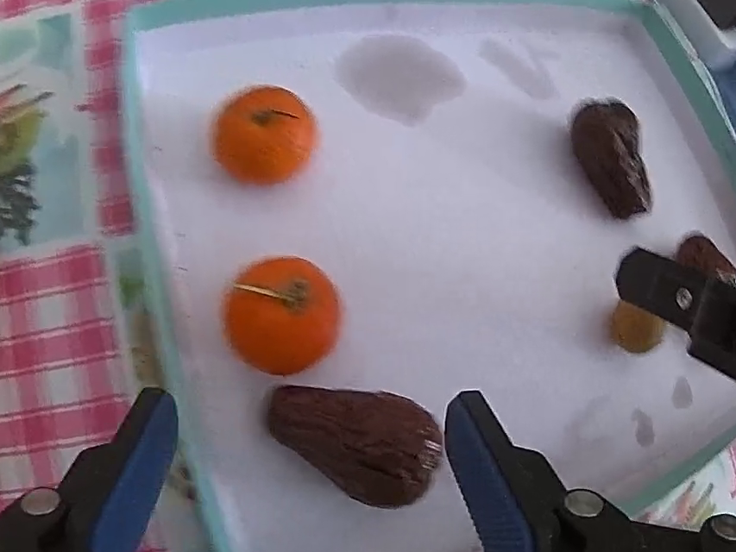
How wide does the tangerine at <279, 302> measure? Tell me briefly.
Width-wise, the tangerine at <279, 302> comes in at 3.5cm.
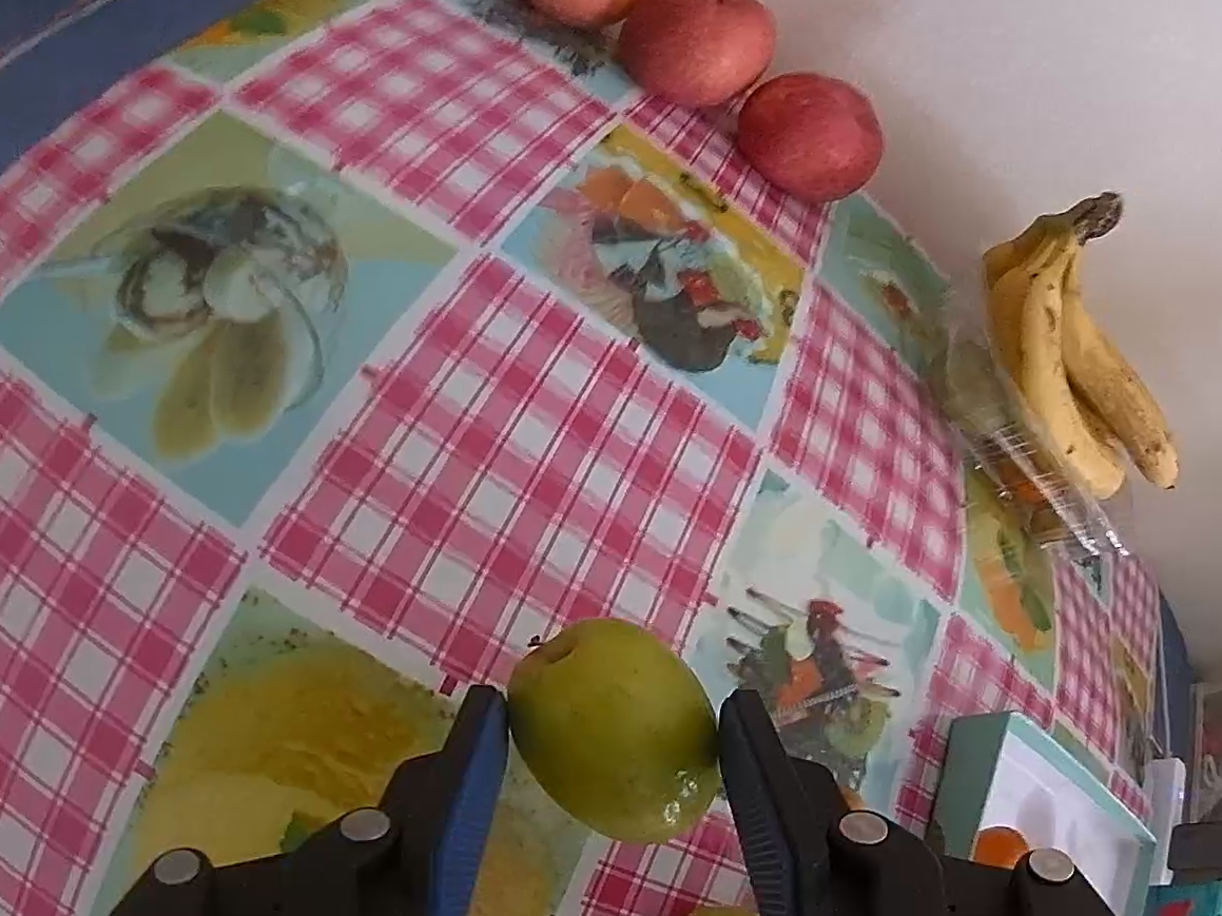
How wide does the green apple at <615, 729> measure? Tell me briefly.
Width-wise, the green apple at <615, 729> comes in at 3.4cm.
